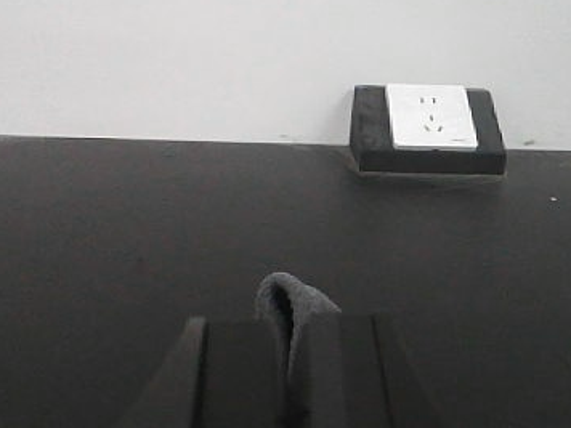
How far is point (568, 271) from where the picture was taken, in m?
0.597 m or so.

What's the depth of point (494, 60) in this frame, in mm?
It's 831 mm away.

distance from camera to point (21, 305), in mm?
The depth is 509 mm.

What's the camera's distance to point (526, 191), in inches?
Its depth is about 29.5 in.

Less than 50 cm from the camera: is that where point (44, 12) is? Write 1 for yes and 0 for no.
0

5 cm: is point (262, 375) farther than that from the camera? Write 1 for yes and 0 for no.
1

